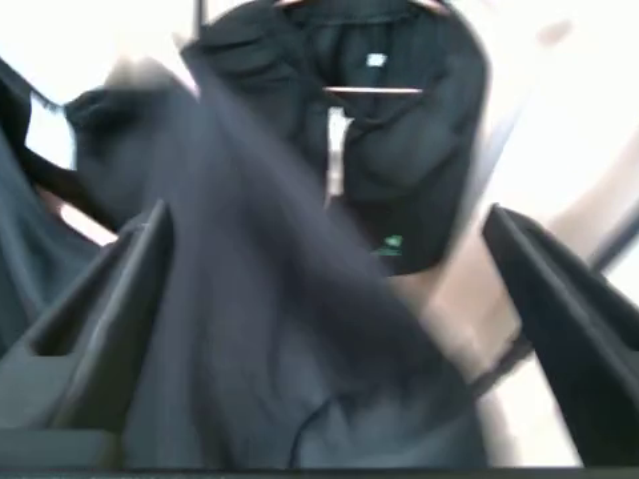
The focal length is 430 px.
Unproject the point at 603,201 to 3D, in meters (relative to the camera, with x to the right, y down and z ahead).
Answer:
(0.385, -0.051, 0.597)

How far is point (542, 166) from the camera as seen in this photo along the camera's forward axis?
0.656 metres

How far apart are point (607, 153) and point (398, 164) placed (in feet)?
0.884

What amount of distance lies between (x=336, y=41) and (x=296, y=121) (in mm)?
121

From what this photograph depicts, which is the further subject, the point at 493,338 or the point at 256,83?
the point at 493,338

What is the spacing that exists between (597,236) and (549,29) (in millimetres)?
284

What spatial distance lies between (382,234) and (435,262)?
0.157 m

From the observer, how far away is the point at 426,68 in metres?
0.582

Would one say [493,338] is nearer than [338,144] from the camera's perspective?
No

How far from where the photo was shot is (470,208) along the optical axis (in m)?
0.761

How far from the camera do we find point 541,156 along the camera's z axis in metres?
0.647

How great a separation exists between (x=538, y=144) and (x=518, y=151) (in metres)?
0.028

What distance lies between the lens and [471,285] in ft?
2.865

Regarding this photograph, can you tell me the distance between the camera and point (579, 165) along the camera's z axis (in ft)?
2.037

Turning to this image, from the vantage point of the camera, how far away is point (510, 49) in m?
0.585

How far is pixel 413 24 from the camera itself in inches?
22.37

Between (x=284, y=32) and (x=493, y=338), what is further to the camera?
(x=493, y=338)

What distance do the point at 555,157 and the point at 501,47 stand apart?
178 mm

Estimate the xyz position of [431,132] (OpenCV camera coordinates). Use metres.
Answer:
(0.158, -0.150, 0.613)

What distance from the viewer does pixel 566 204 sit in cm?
66.6

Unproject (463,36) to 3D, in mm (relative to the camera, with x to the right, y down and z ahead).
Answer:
(189, -266, 569)
